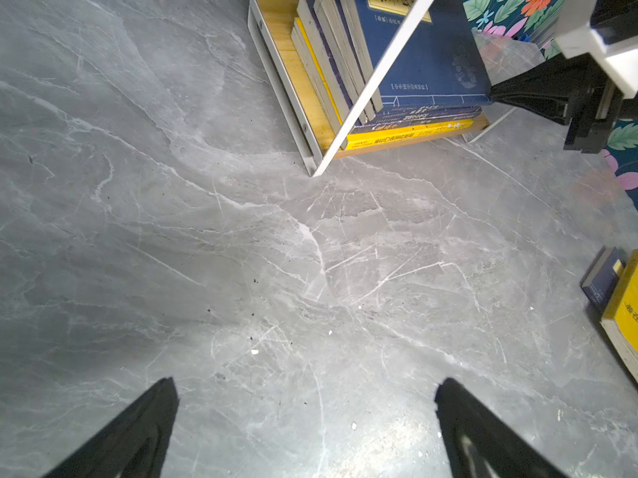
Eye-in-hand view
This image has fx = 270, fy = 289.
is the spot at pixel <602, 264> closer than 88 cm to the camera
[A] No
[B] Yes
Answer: B
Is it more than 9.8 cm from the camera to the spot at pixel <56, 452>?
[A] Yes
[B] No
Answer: A
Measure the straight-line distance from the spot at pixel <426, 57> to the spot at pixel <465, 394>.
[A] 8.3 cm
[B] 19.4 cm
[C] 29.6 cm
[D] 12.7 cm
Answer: C
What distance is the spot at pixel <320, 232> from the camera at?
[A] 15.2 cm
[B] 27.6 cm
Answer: B
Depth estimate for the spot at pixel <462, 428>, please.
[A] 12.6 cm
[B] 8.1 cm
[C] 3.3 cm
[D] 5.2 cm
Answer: B
